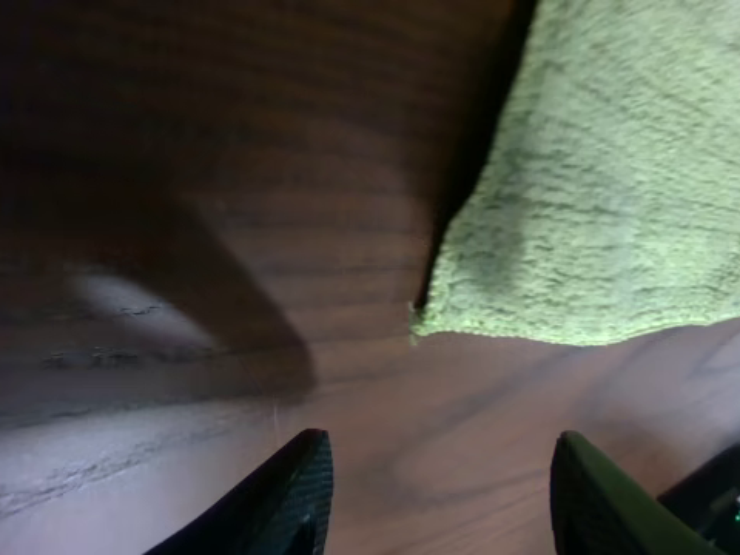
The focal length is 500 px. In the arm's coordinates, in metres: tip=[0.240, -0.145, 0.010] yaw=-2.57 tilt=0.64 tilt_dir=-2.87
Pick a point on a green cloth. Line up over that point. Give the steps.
Green cloth: at (708, 145)
Going straight down, the gripper lands at: (372, 381)
Offset right in the image ≈ 0.104 m
Offset up in the image ≈ 0.033 m
Image right, in the arm's axes = (cos(yaw), sin(yaw)) = (cos(-2.57), sin(-2.57)) = (-0.841, -0.541)
Image up, in the arm's axes = (-sin(yaw), cos(yaw)) = (0.541, -0.841)
Move = offset right × image right + offset up × image up = 0.104 × (-0.841, -0.541) + 0.033 × (0.541, -0.841) = (-0.070, -0.084) m
Target = tip + move = (0.240, -0.145) + (-0.070, -0.084) = (0.170, -0.229) m
Distance to move = √((-0.070)² + (-0.084)²) = 0.109 m
Lined up already (within 0.02 m)? 0.109 ≥ 0.02, so no
